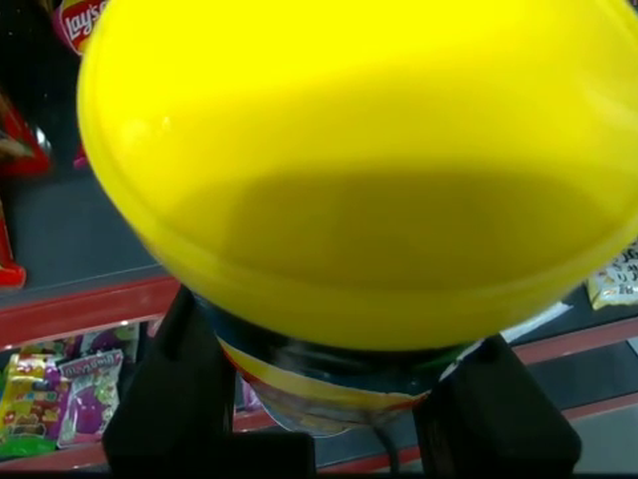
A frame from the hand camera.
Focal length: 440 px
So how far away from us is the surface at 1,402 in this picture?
About 0.682 m.

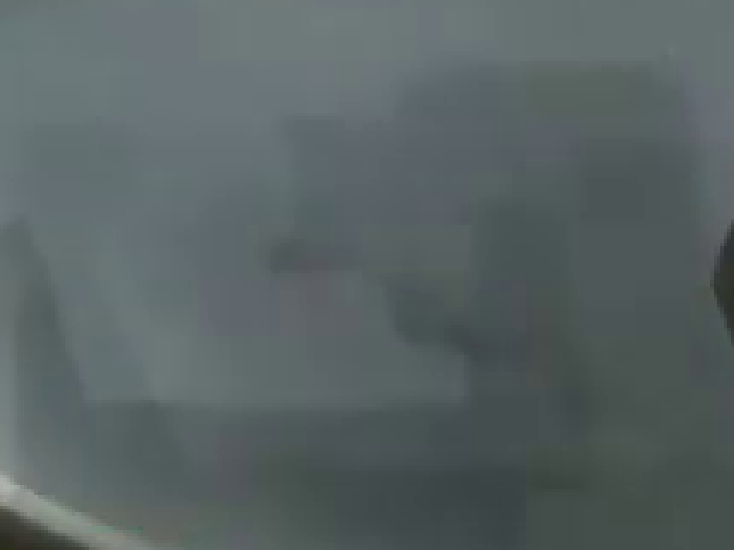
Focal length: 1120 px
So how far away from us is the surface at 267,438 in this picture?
About 0.173 m.

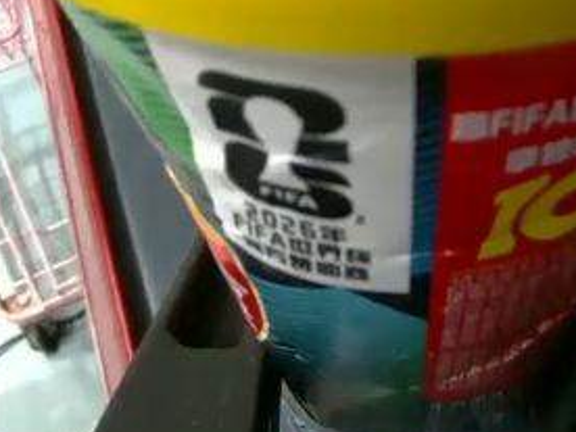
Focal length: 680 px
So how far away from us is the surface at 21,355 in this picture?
About 1.326 m.

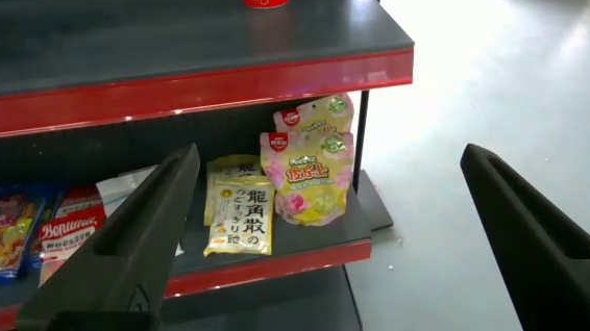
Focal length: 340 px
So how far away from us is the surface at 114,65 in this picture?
About 0.375 m.

